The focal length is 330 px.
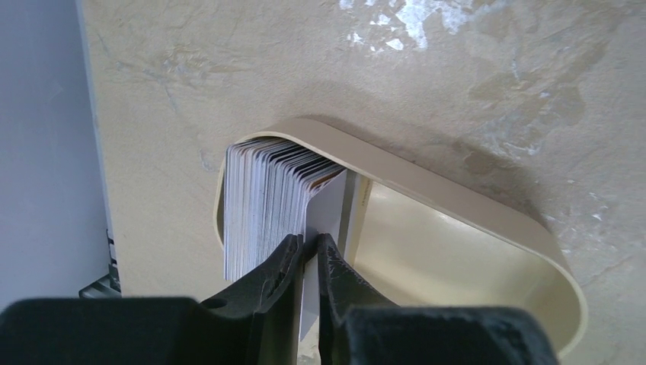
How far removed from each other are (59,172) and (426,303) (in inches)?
13.18

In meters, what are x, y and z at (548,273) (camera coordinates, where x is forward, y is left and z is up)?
(0.177, -0.120, -0.048)

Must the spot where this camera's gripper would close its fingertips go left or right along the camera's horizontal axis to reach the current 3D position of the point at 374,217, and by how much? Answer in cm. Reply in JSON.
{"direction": "right", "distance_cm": 3.7}

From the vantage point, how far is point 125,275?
1.120ft

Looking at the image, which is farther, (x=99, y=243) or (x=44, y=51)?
(x=99, y=243)

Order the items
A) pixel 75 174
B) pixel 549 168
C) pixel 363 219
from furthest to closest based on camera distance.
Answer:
pixel 75 174 → pixel 363 219 → pixel 549 168

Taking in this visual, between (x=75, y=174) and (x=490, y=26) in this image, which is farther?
(x=75, y=174)

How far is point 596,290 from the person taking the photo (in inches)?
6.77

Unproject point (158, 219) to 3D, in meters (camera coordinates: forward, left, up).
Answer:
(0.284, 0.148, -0.029)

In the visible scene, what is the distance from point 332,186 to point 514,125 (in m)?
0.09

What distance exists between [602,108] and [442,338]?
0.16 metres

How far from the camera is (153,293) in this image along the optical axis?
0.34 metres

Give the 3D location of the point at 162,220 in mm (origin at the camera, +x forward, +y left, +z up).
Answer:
(282, 143, -30)

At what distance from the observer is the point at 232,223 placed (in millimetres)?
157

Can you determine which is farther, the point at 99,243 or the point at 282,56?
the point at 99,243

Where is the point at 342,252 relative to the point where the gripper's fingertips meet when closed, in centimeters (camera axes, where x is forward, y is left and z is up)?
(4.0, -1.6, -1.3)

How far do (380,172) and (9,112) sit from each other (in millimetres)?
290

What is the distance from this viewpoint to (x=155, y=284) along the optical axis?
1.070 feet

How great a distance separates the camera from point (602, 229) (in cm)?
16.0

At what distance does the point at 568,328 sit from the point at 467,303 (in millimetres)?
61

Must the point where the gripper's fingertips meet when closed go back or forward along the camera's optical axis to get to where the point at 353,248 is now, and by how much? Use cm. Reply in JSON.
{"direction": "forward", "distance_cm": 6.0}

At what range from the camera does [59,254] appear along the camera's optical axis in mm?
333

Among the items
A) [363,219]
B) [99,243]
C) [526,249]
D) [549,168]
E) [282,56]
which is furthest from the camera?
[99,243]

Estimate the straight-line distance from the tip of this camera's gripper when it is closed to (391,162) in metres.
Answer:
0.06

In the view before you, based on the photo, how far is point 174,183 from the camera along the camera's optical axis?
259 millimetres

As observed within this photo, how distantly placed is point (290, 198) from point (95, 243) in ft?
1.12

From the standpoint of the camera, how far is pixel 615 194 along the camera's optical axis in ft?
0.50
